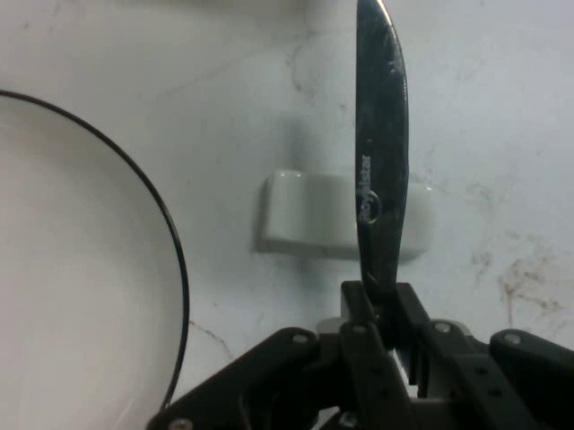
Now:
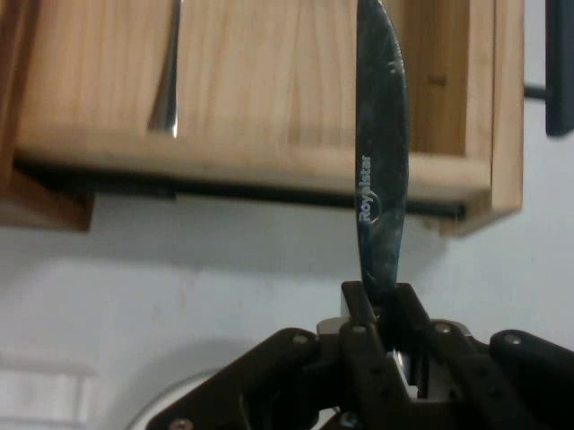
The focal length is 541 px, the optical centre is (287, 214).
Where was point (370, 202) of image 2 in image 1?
moved
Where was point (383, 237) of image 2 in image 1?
moved
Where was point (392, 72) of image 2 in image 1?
moved
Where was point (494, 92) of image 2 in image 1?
out of view
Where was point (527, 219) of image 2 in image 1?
out of view
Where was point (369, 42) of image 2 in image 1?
moved
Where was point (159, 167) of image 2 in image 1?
out of view
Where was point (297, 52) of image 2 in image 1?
out of view
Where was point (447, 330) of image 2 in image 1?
on the gripper
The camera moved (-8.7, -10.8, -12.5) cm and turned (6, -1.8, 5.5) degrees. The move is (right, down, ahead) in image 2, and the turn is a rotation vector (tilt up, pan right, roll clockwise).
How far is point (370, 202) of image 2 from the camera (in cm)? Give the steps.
Same point in image 1: it moved, so can't triangulate
Depth by eye ≈ 17.3 cm
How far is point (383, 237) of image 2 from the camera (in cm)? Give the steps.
Same point in image 1: it moved, so can't triangulate
Depth by eye ≈ 17.3 cm
